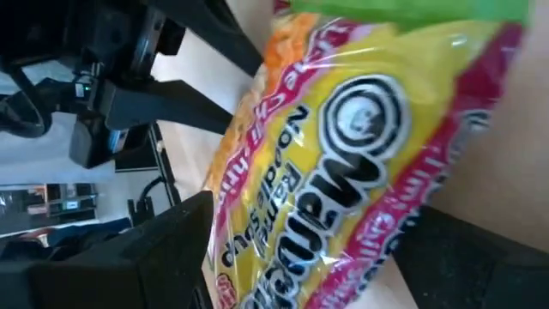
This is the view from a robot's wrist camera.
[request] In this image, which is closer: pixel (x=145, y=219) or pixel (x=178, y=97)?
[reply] pixel (x=178, y=97)
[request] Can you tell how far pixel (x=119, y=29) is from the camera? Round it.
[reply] about 15 cm
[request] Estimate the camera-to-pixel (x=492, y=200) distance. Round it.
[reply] about 8 cm
